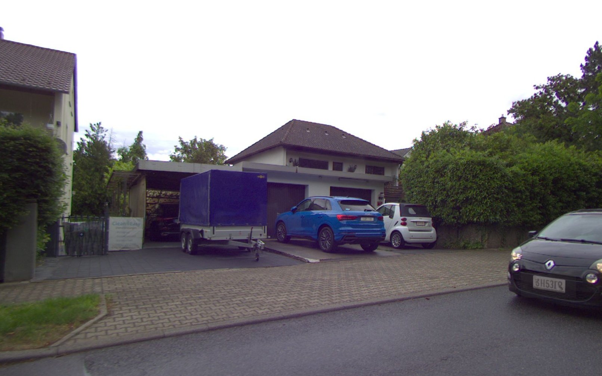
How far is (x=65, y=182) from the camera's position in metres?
7.29

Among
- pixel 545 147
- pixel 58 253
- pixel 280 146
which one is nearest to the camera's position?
pixel 58 253

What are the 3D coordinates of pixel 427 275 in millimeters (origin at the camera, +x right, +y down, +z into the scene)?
(2456, 1644, 7168)

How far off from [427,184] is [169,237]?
1005 centimetres

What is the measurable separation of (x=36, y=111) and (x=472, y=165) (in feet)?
57.0

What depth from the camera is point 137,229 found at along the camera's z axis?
38.1 ft

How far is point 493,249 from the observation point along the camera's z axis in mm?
11277

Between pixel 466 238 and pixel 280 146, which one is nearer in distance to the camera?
pixel 466 238

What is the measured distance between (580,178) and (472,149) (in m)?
5.82

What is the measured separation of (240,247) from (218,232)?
1.99 metres

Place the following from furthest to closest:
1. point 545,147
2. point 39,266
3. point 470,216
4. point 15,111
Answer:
point 15,111
point 545,147
point 470,216
point 39,266

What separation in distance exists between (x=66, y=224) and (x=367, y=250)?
8377 mm

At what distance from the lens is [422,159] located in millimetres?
14327

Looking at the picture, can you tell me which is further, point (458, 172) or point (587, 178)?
point (587, 178)

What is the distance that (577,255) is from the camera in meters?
5.84

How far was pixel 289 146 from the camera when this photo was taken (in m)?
26.2

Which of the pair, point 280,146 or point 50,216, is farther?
point 280,146

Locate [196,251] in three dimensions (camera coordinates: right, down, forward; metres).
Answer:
(-2.77, 1.64, 9.64)

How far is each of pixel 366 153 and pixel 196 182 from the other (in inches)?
789

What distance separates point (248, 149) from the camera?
2995 cm

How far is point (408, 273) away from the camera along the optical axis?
7.28 meters

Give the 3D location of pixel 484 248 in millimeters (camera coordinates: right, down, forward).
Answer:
(5746, 1815, 11624)

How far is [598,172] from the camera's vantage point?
1587 cm
